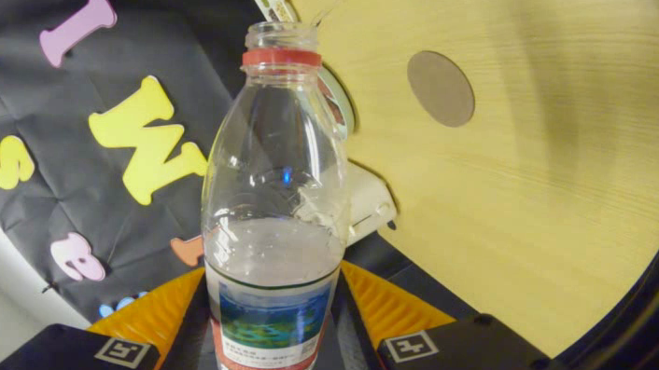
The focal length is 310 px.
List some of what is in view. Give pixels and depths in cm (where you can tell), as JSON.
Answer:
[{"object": "printed label band", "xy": [272, 319]}, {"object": "whitish fitting", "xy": [370, 202], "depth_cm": 58.8}]

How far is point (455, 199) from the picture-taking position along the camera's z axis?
1.524ft

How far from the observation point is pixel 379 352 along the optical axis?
82mm

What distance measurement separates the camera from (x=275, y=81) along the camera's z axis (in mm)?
98

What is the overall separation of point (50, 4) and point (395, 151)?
112.5 centimetres

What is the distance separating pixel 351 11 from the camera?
368 mm

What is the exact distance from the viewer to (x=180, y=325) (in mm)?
89

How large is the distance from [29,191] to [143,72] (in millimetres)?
702

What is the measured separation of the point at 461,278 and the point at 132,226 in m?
0.938

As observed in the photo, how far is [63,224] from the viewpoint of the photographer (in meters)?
0.775

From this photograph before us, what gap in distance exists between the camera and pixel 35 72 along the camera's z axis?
0.556 m

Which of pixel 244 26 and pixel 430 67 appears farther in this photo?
pixel 244 26

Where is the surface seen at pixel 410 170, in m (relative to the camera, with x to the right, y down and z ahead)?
(0.149, -0.028, 0.547)

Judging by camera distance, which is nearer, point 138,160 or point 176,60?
point 176,60

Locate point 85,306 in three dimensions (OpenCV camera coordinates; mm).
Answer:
(-999, 671, 916)

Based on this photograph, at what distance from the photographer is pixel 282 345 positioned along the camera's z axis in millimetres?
113

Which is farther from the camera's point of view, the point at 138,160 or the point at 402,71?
the point at 138,160

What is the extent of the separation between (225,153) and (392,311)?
0.092 meters
